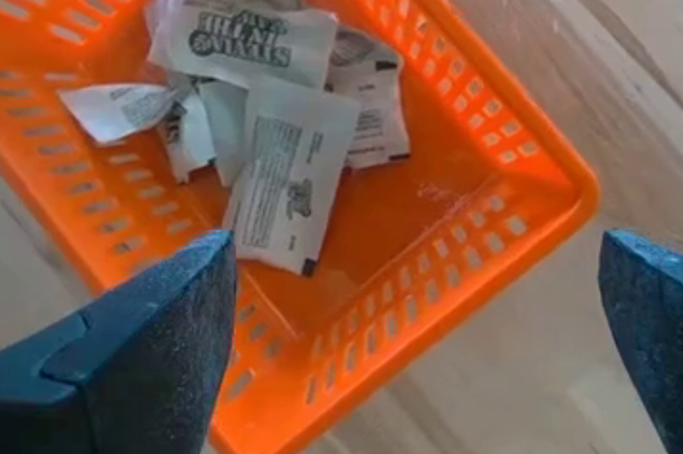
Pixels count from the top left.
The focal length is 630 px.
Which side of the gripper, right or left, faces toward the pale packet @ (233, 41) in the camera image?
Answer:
Left.
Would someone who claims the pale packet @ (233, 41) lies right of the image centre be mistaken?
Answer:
Yes.
